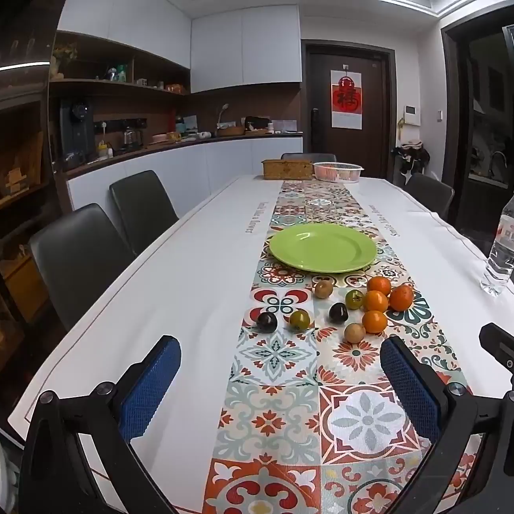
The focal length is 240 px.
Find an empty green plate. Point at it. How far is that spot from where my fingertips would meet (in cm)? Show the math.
Where the fingertips would meet: at (279, 331), depth ≈ 13.1 cm
Empty green plate: at (322, 246), depth ≈ 51.4 cm
Forward = object depth − fingertip depth = 51.4 − 13.1 = 38.3 cm
Right of the fingertips ≈ 9.1 cm
Down from the fingertips ≈ -8.1 cm
Straight-line distance = √(forward² + right² + down²) = √(38.3² + 9.1² + (-8.1)²) = 40.2 cm
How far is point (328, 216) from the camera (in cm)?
69.4
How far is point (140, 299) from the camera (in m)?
0.37
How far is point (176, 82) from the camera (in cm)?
168.6
